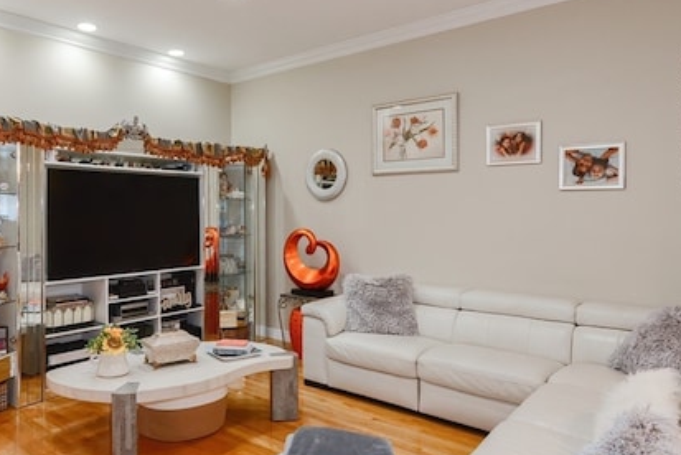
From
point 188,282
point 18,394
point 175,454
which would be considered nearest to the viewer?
point 175,454

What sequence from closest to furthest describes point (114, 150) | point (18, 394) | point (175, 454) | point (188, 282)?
point (175, 454) < point (18, 394) < point (114, 150) < point (188, 282)

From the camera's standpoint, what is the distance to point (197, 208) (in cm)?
513

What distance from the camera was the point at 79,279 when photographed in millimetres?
4129

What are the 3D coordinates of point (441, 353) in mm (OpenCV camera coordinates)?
(643, 826, 3673)

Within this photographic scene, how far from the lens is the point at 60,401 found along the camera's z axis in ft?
12.3

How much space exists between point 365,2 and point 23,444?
382 centimetres

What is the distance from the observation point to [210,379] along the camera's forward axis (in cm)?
302

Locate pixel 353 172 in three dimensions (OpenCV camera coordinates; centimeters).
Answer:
(11, -54, 509)

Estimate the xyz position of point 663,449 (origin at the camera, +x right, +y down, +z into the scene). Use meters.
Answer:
(0.72, 0.50, 1.34)

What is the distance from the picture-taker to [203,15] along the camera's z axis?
4.09 meters

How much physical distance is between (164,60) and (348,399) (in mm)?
3674

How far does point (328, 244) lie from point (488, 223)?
141 centimetres

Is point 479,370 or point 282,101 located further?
point 282,101

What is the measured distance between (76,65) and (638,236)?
4.60 metres

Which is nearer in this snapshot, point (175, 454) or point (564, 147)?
point (175, 454)

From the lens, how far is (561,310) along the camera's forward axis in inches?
150

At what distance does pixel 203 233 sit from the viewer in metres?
5.14

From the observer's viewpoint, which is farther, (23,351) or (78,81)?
(78,81)

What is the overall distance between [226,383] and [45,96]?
9.67 ft

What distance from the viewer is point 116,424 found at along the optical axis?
2.70 metres

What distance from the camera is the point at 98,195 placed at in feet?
14.0

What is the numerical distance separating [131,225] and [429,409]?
9.41 ft
